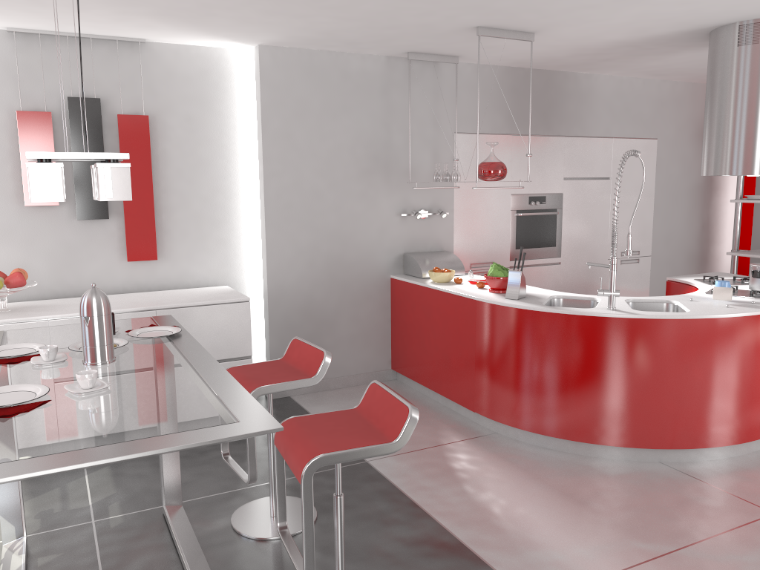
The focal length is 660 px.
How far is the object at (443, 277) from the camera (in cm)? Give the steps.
Opposite edges: (428, 275), (454, 274)
Actual size ≈ 19.4 cm
Apparent size = √((454 − 428)² + (275 − 274)²) = 26 px
Depth = focal length × actual size ÷ apparent size = 660 × 19.4 ÷ 26 = 492.5 cm
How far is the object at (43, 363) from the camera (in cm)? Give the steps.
Opposite edges: (30, 362), (67, 357)
Actual size ≈ 13.5 cm
Apparent size = √((67 − 30)² + (362 − 357)²) = 37 px
Depth = focal length × actual size ÷ apparent size = 660 × 13.5 ÷ 37 = 240.8 cm
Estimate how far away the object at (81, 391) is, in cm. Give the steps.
Opposite edges: (66, 389), (108, 385)
Actual size ≈ 13.1 cm
Apparent size = √((108 − 66)² + (389 − 385)²) = 42 px
Depth = focal length × actual size ÷ apparent size = 660 × 13.1 ÷ 42 = 205.9 cm
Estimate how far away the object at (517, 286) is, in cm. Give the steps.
Opposite edges: (515, 270), (515, 299)
Actual size ≈ 19.0 cm
Apparent size = 299 − 270 = 29 px
Depth = focal length × actual size ÷ apparent size = 660 × 19.0 ÷ 29 = 432.4 cm
